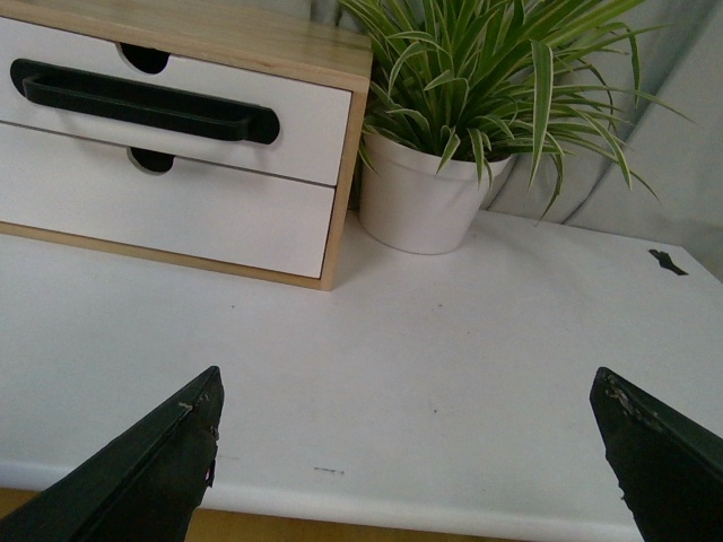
1. How far is the spot at (27, 370) from me, looking through this camera? Reply in plain English.
0.323 m from the camera.
2. What's the distance from my viewpoint to the spot at (86, 499)? Reply in plain English.
0.062 m.
3. How far off is the drawer at (171, 108) from the spot at (35, 29)? Reply in plain English.
Best guess: 0.107 m.
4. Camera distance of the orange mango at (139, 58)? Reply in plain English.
There isn't an orange mango in this view.
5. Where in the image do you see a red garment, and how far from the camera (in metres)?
I can't see the red garment here.
